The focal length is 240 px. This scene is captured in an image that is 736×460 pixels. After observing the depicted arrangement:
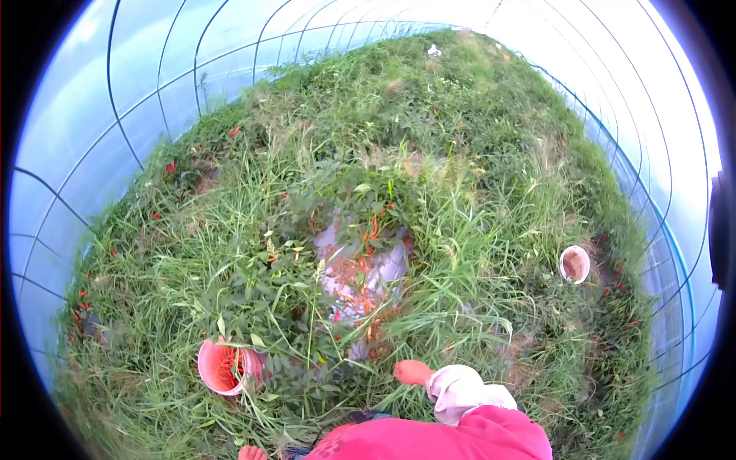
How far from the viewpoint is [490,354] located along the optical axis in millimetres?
1212

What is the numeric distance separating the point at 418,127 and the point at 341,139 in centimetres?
70.5

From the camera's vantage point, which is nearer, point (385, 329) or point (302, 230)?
point (385, 329)

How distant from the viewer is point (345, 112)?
208.6 centimetres

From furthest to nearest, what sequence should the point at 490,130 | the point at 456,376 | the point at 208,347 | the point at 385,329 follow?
1. the point at 490,130
2. the point at 385,329
3. the point at 208,347
4. the point at 456,376

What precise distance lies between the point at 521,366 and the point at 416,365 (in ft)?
3.813

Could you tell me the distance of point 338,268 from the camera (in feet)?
4.875

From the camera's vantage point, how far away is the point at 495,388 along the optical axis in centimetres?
33.6

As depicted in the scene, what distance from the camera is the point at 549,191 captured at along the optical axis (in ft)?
4.883

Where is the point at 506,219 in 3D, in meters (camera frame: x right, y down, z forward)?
(0.949, -0.082, 1.440)

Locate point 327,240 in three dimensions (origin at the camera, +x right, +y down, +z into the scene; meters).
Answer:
(-0.291, 0.064, 1.613)

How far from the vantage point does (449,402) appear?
1.255 feet

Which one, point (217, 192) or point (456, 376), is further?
point (217, 192)

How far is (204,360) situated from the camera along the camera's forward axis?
80.5cm

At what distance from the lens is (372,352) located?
1.250 meters

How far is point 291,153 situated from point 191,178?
1.055 meters

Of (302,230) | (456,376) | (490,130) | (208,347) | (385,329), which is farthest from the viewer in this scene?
(490,130)

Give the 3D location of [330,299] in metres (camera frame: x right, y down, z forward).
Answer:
(-0.190, 0.331, 1.102)

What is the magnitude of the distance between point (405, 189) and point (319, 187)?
1.736 feet

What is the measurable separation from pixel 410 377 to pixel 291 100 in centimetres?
240.1

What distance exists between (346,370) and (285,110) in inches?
82.54

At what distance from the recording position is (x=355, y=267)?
4.878ft
